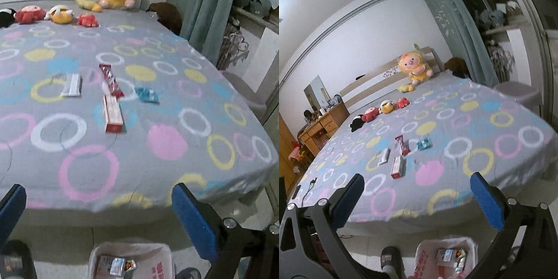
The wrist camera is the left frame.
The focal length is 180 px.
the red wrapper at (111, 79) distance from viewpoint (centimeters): 46.2
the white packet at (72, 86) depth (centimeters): 42.3
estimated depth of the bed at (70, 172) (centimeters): 28.4
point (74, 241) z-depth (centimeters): 57.7
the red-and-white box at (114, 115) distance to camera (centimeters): 37.1
